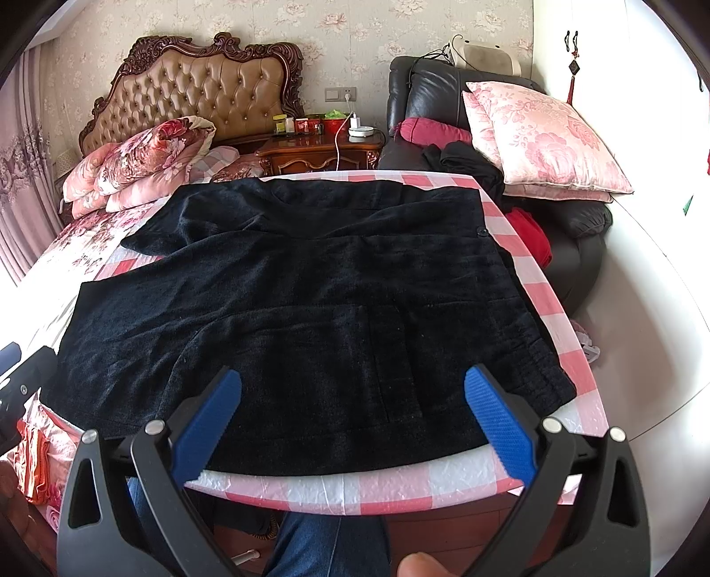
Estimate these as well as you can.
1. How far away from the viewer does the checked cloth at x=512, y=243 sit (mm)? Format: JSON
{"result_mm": 385}
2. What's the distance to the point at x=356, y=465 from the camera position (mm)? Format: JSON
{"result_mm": 185}
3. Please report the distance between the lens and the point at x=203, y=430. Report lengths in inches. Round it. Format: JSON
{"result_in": 3}
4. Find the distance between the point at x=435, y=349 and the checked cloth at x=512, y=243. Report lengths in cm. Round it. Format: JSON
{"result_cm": 26}
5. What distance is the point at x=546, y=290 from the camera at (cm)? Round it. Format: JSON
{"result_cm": 31}
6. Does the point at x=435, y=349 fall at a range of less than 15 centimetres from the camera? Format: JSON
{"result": false}
